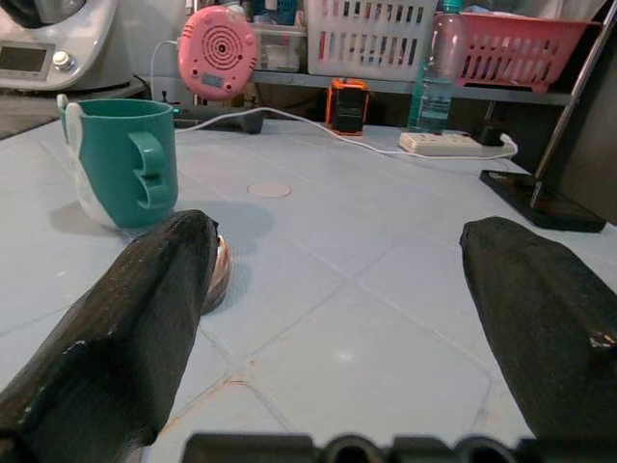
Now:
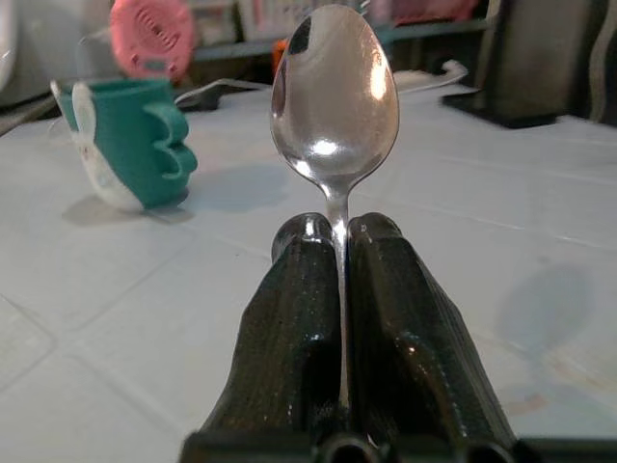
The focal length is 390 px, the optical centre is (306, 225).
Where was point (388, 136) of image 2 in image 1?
moved
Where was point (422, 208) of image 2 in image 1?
[380, 303]
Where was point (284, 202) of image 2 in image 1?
[249, 255]
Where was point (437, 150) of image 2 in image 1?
[441, 235]
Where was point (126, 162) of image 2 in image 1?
[105, 182]
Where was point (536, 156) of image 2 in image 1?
hidden
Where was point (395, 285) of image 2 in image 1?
on the gripper
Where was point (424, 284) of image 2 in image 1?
on the gripper
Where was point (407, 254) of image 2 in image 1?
on the gripper
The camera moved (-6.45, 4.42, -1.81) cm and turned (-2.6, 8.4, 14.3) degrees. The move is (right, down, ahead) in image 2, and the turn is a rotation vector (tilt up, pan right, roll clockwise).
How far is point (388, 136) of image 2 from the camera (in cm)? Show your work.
Match in image 1: it moved, so can't triangulate
Depth by eye ≈ 11.5 cm
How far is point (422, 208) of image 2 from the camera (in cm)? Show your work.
Match in image 1: (380, 303)
Lens distortion: small
Corrected for the turn = (380, 303) rotated by (2.6, -8.4, -14.3) degrees = (336, 270)
Disparity in x = 336 - 422 = -86 px
Pixels from centre = 336 - 306 = 30 px
Depth = (focal length · move right - pixels from centre · move ahead) / disparity = (390 · (-6.45) - 30 · (-1.81)) / (-86) = (-2515.5 - (-54.3)) / (-86) = -2461.2 / (-86) = 28.6 cm
